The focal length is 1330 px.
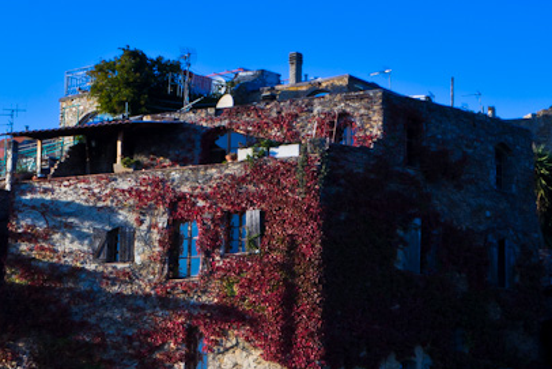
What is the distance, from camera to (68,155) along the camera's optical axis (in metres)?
43.8

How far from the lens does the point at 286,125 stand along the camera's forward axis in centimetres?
3987

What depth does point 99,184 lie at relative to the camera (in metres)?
38.7

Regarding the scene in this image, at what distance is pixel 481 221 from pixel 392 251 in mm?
3999

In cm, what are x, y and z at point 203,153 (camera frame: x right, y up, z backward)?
(-224, 96, -4151)

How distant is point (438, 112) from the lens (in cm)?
3934

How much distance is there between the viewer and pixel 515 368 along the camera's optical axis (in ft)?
128

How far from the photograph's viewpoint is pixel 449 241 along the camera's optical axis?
3835 centimetres

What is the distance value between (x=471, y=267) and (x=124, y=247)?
32.9ft

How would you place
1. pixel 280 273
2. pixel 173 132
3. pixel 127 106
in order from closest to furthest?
pixel 280 273 < pixel 173 132 < pixel 127 106

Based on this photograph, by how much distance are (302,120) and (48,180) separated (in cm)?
770

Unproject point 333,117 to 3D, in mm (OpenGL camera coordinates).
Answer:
(1697, 1950, -39002)

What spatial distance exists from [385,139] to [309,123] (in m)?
2.61

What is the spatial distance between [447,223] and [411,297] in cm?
289

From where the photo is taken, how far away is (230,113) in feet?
134

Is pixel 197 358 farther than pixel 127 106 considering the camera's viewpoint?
No

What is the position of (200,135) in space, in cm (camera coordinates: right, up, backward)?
(-233, 151, -4160)

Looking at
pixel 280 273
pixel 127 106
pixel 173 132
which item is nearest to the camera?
pixel 280 273

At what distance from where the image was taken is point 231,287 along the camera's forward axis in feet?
120

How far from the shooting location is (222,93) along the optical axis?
184 ft

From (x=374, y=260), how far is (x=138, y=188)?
7.12 m

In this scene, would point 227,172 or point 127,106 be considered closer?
point 227,172
